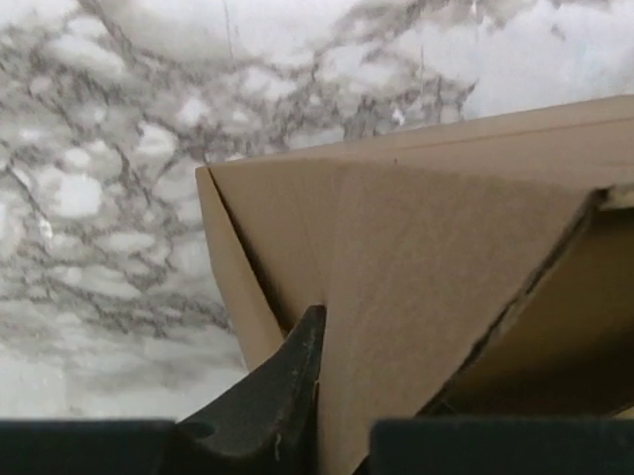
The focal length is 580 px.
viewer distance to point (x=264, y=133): 31 centimeters
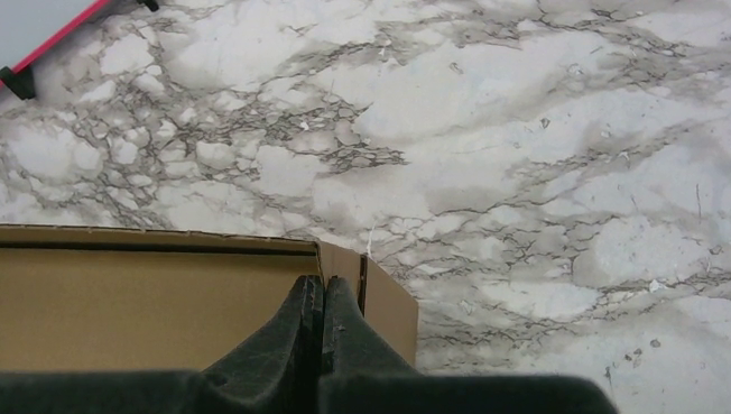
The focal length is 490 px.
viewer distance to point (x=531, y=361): 33 centimeters
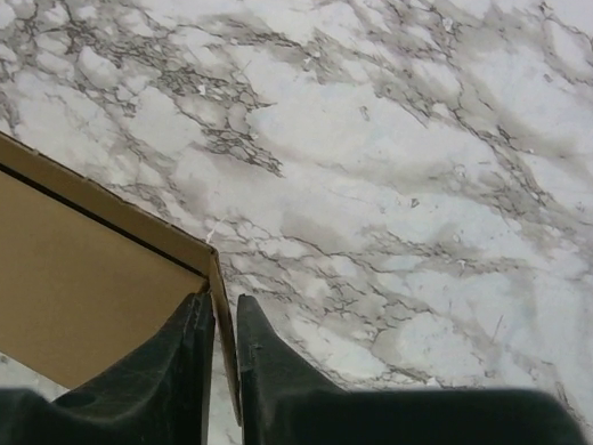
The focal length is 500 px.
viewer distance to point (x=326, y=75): 40 centimeters
